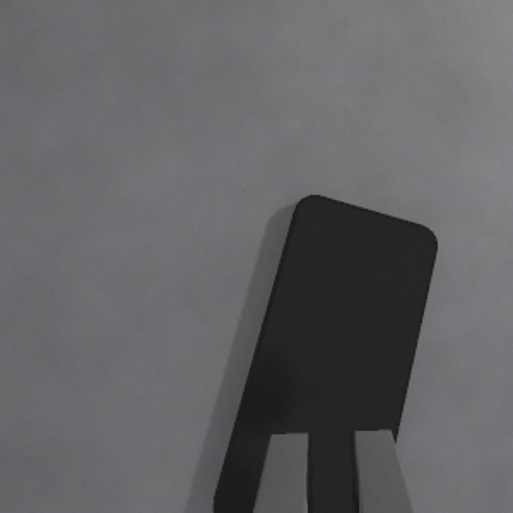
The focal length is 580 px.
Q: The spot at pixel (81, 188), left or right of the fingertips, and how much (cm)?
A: left: 11.8 cm
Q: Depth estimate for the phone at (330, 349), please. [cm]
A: 27.8 cm
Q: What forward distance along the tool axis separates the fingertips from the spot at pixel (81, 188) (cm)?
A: 16.7 cm
